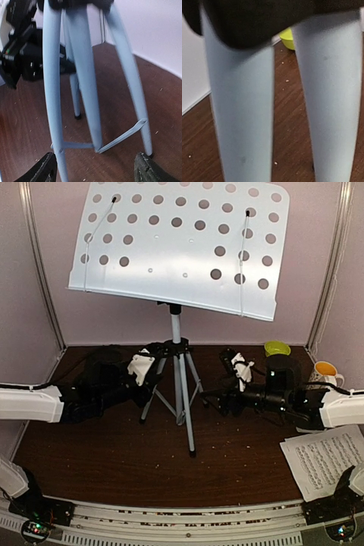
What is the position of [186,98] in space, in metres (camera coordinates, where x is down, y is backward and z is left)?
(0.016, -0.529, 0.225)

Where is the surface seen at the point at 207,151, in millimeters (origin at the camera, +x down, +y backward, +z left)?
(117, -395, 129)

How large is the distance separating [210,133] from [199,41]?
0.240 metres

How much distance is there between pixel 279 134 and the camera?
39.2cm

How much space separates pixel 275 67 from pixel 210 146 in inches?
10.95

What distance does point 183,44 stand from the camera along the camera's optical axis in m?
0.490

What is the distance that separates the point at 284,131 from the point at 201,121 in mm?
202

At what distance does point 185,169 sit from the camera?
0.370m

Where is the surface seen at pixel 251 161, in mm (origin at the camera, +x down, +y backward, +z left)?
(17, -49, 5)

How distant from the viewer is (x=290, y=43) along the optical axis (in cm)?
58.9

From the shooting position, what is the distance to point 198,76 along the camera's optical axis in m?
0.542

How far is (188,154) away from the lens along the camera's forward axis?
397 millimetres

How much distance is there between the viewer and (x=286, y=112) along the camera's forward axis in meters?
0.432

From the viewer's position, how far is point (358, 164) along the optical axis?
1.007 ft

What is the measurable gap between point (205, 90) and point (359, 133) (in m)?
0.406

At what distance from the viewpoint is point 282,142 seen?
37.6 centimetres
